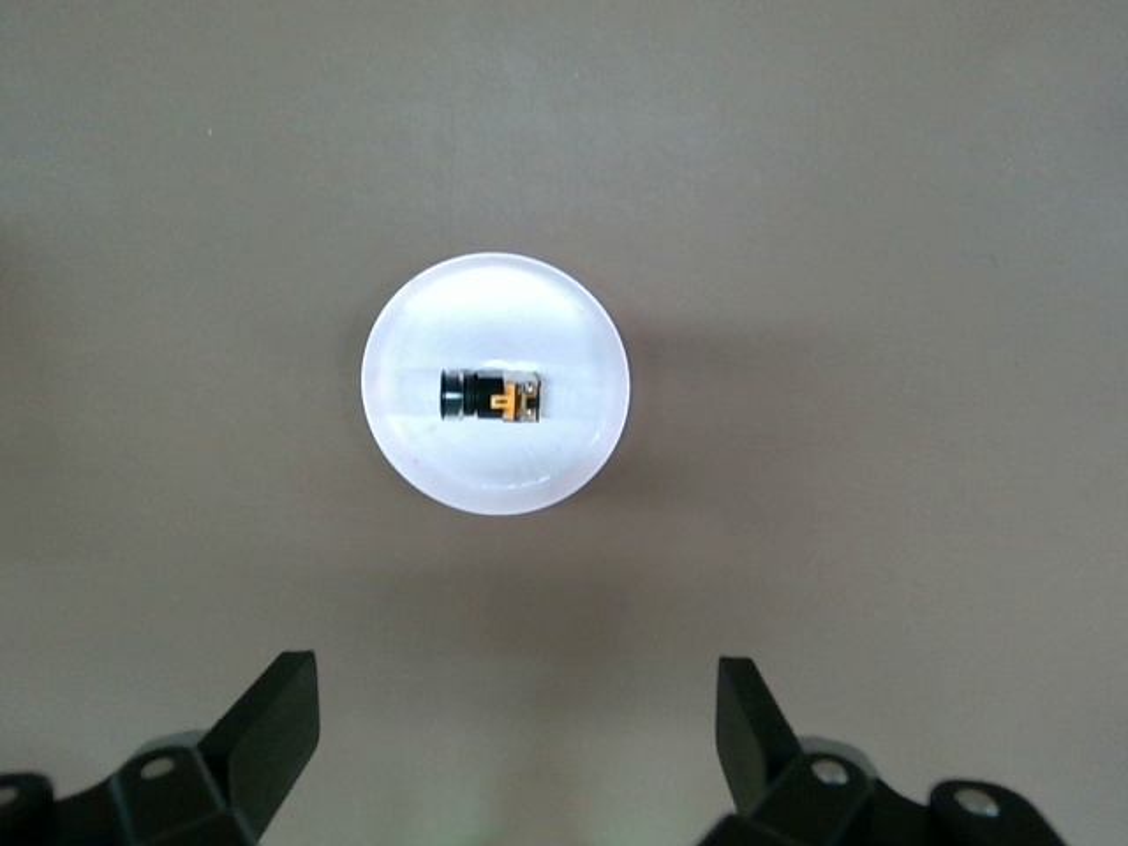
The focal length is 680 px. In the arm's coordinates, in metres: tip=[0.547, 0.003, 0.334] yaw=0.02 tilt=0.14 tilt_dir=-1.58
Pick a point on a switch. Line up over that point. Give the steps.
Switch: at (492, 399)
Going straight down, the gripper lands at: (549, 389)
Error right in the image ≈ -0.037 m
Error up in the image ≈ 0.003 m
Image right, in the arm's axes = (cos(yaw), sin(yaw)) = (cos(0.02), sin(0.02)) = (1.000, 0.020)
Image up, in the arm's axes = (-sin(yaw), cos(yaw)) = (-0.020, 1.000)
Move = error right × image right + error up × image up = -0.037 × (1.000, 0.020) + 0.003 × (-0.020, 1.000) = (-0.037, 0.002) m
Goal = tip + move = (0.547, 0.003) + (-0.037, 0.002) = (0.510, 0.005) m
Distance to move = √((-0.037)² + 0.002²) = 0.037 m
Lined up already (within 0.02 m)? 0.037 ≥ 0.02, so no
